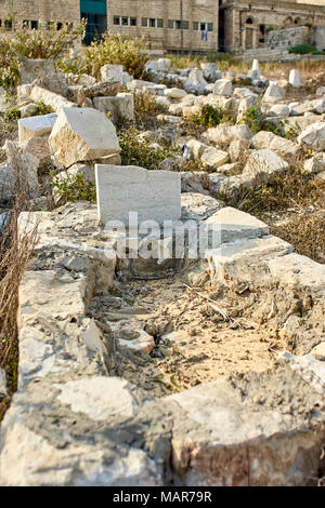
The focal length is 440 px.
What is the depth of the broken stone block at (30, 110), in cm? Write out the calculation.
Edges: (19, 110), (37, 110)
Physical size ≈ 29.0 cm
Apparent size = 37 - 19 = 18 px
Depth = focal length × physical size / apparent size = 440 × 29.0 / 18 = 708.9 cm
